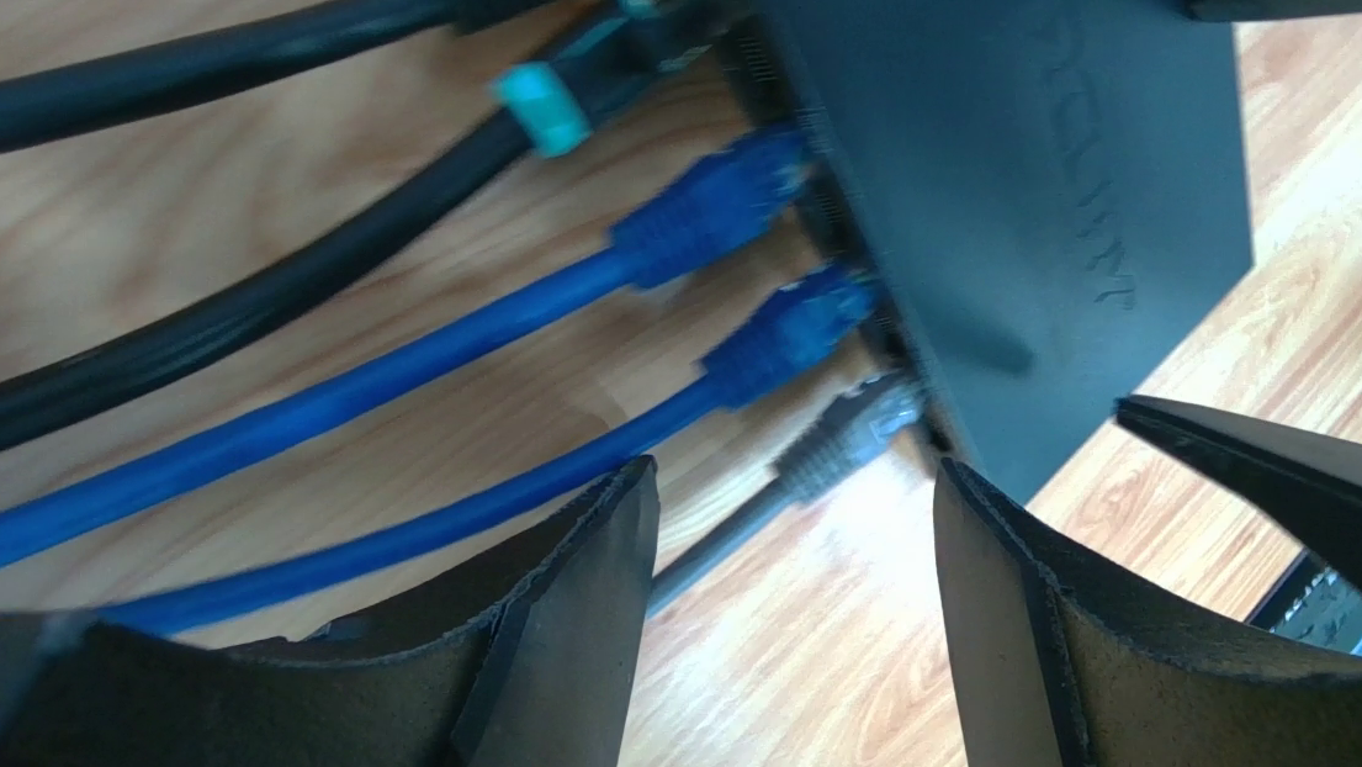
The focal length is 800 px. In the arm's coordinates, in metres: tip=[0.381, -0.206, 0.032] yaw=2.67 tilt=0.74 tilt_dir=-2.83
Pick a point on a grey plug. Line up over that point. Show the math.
Grey plug: at (842, 439)
Where the gripper would land: (765, 462)
Error right in the picture ≈ 0.014 m
Error up in the picture ≈ 0.004 m
Picture right, in the arm's axes = (cos(yaw), sin(yaw)) = (cos(2.67), sin(2.67)) = (-0.891, 0.454)
Picture up, in the arm's axes = (-sin(yaw), cos(yaw)) = (-0.454, -0.891)
Move = error right · picture right + error up · picture up = 0.014 · (-0.891, 0.454) + 0.004 · (-0.454, -0.891) = (-0.014, 0.003) m
Goal = tip + move = (0.381, -0.206) + (-0.014, 0.003) = (0.367, -0.203) m
Distance to move = √((-0.014)² + 0.003²) = 0.014 m
Lined up already (within 0.02 m)? 0.014 < 0.02, so yes
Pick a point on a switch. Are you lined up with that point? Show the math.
Switch: at (1038, 170)
Where the gripper would land: (765, 462)
Error right in the picture ≈ 0.051 m
Error up in the picture ≈ 0.055 m
Picture right, in the arm's axes = (cos(yaw), sin(yaw)) = (cos(2.67), sin(2.67)) = (-0.891, 0.454)
Picture up, in the arm's axes = (-sin(yaw), cos(yaw)) = (-0.454, -0.891)
Move = error right · picture right + error up · picture up = 0.051 · (-0.891, 0.454) + 0.055 · (-0.454, -0.891) = (-0.070, -0.026) m
Goal = tip + move = (0.381, -0.206) + (-0.070, -0.026) = (0.311, -0.232) m
Distance to move = √((-0.070)² + (-0.026)²) = 0.075 m
Lined up (within 0.02 m)? 0.075 ≥ 0.02, so no
